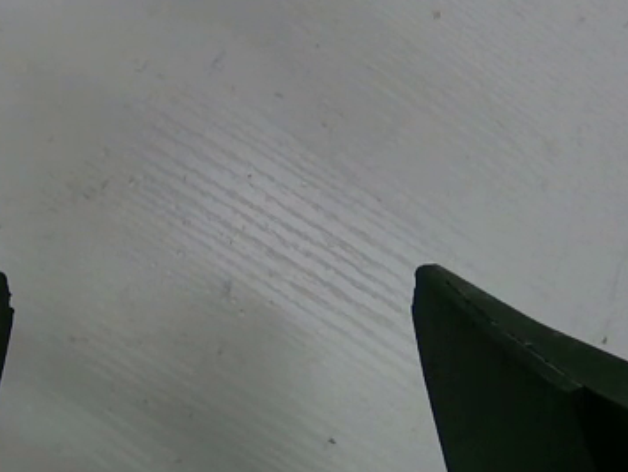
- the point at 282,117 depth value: 22.7 cm
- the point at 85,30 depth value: 21.4 cm
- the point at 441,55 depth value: 24.2 cm
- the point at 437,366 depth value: 13.6 cm
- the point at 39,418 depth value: 20.0 cm
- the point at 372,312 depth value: 22.7 cm
